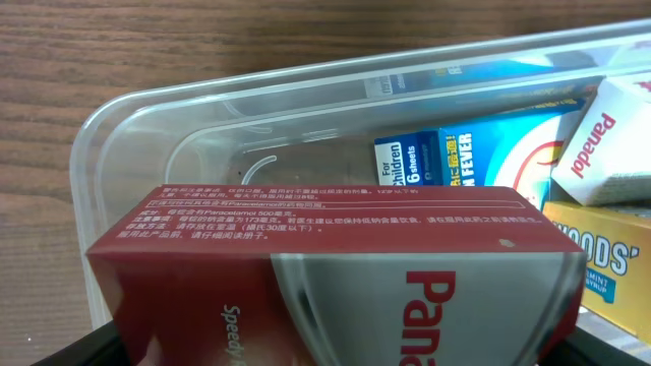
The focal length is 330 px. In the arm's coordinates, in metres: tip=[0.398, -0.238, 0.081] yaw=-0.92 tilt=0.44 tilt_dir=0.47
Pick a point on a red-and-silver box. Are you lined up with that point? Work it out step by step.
Red-and-silver box: pixel (336, 285)
Spot straight below the gripper: (324, 300)
Gap right in the image ≈ -0.001 m
Gap up in the image ≈ 0.016 m
Image right, in the arm's axes = (cos(yaw), sin(yaw)) = (cos(-0.92), sin(-0.92)) = (0.606, -0.796)
Image up, in the arm's axes = (-sin(yaw), cos(yaw)) = (0.796, 0.606)
Move = gap right * image right + gap up * image up = -0.001 * (0.606, -0.796) + 0.016 * (0.796, 0.606) = (0.012, 0.010) m
Goal = tip + move = (0.398, -0.238) + (0.012, 0.010) = (0.410, -0.228) m
Length of the move = sqrt(0.012^2 + 0.010^2) = 0.016 m
Lined up (within 0.02 m)? 0.016 < 0.02, so yes
